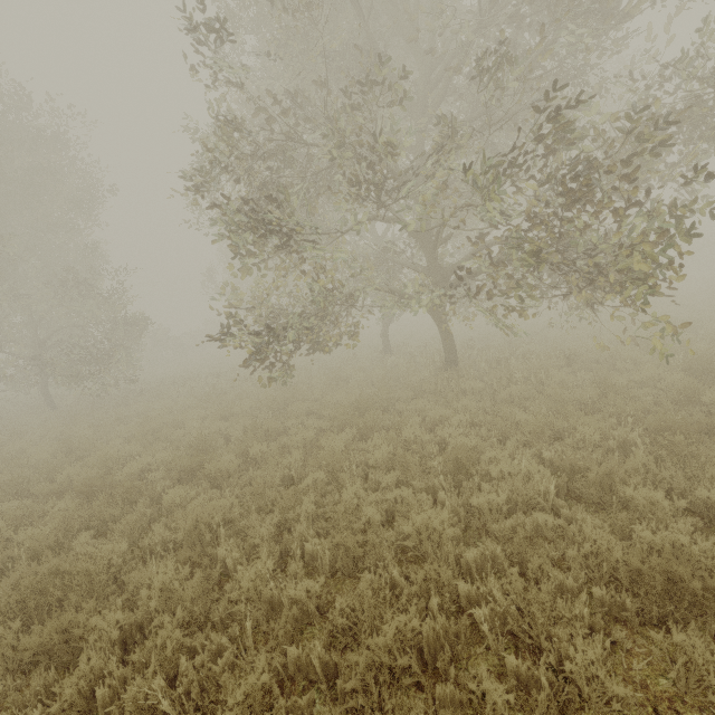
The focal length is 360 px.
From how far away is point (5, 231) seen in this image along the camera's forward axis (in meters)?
16.9

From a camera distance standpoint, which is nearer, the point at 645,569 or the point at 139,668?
the point at 645,569

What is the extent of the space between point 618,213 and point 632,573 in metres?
4.69

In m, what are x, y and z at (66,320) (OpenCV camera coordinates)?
(-16.29, -2.10, 20.02)

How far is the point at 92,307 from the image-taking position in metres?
16.3

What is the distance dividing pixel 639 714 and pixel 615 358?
9.57m

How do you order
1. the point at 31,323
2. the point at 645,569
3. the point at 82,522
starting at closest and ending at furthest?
the point at 645,569 < the point at 82,522 < the point at 31,323

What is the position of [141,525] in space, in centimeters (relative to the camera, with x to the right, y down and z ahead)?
(-381, 297, 630)

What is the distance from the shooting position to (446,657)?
3070 millimetres

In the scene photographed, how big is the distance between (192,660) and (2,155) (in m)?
20.8

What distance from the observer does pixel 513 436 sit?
697 cm

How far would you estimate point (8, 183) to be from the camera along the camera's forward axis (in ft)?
48.1

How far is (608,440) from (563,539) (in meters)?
2.61

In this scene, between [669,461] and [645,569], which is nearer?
[645,569]

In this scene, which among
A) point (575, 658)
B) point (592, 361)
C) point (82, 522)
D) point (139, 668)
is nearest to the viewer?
point (575, 658)

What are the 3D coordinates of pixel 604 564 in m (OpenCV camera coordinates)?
(2.38, 2.00, 3.44)

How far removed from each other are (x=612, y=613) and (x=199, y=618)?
14.2ft

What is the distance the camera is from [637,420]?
673 cm

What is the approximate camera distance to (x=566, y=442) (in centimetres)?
611

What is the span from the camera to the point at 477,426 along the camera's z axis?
7.80 metres

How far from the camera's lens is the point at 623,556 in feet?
11.6

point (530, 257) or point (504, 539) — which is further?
point (530, 257)

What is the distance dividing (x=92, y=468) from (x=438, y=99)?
13.3 meters
